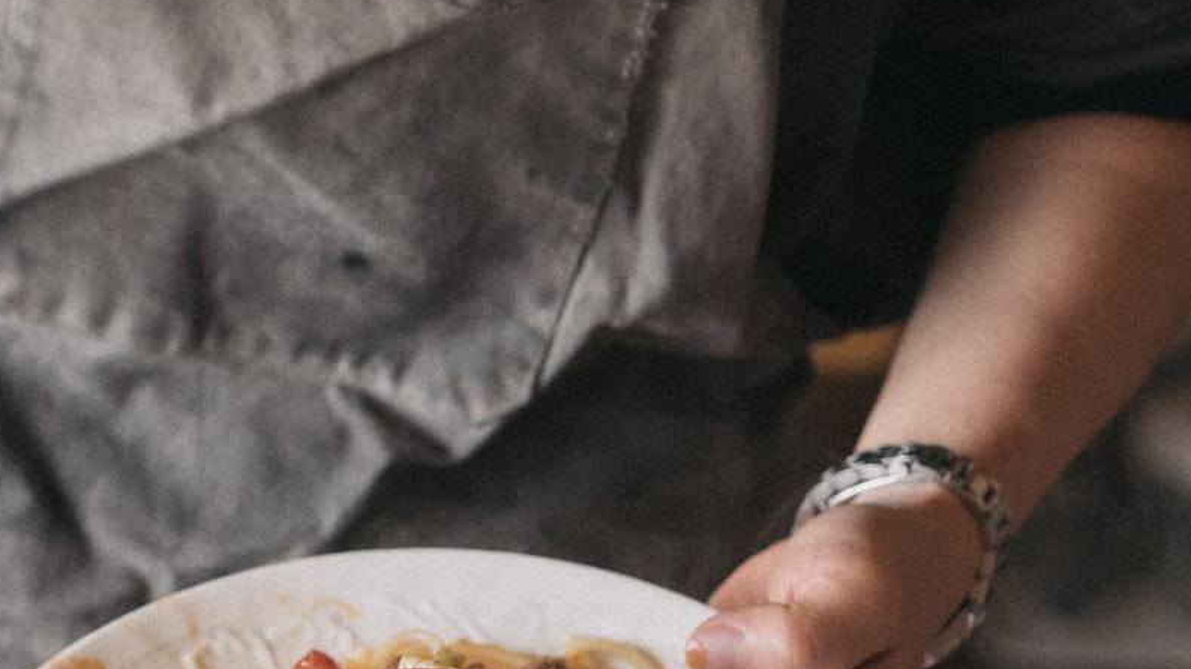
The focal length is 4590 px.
Report the depth value at the white ceramic bowl seen at [266, 639]. (Unit: m)

1.108 m

For this image, is the beaded bracelet less than 2 m away from the camera? (Y/N)

Y

What's the distance from my viewpoint to the spot at pixel [528, 132]? (Unit: m)

1.137 m

camera to the spot at pixel [531, 336] distance pls
(Unit: m)

1.158 m

What's the depth of the spot at pixel [68, 311] in this frame? (Unit: m)

1.159 m

Need depth of the spot at pixel [626, 633] from the camera. (Unit: m)

1.105 m

Say how far the beaded bracelet seen at [926, 474] is from the white ceramic bowl seen at [266, 639]. (Unit: m)

0.167 m

